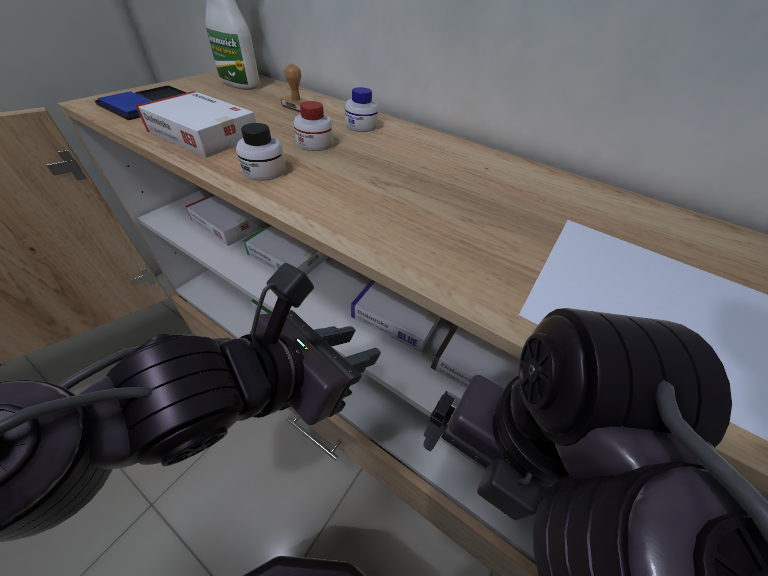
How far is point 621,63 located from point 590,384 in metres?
0.511

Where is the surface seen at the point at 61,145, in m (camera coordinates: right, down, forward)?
(-0.618, -0.273, 0.604)

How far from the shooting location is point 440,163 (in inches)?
20.63

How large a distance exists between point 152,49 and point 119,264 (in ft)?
2.315

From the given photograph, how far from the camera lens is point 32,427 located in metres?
0.150

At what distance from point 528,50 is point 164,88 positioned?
0.709 metres

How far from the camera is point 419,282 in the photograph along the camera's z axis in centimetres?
33.2

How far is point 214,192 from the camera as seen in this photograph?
44.3cm

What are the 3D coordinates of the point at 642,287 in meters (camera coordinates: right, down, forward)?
(0.287, -0.001, 0.350)

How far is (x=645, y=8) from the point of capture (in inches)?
15.29

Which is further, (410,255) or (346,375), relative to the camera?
(410,255)

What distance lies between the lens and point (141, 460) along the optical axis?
18.3cm

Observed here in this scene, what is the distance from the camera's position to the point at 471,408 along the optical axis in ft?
0.772

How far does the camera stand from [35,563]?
2.429 ft

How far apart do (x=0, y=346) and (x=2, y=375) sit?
472mm

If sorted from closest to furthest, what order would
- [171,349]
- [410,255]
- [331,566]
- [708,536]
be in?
[708,536]
[171,349]
[410,255]
[331,566]

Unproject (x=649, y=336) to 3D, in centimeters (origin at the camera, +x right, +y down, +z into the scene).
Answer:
(11.7, 2.1, 13.9)

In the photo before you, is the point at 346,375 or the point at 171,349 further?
the point at 346,375

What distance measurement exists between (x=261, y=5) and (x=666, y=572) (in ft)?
3.186

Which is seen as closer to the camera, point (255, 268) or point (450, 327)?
point (450, 327)

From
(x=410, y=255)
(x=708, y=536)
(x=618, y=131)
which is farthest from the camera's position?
(x=618, y=131)

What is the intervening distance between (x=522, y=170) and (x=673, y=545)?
53.3 centimetres

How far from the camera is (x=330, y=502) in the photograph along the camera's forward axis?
0.861m
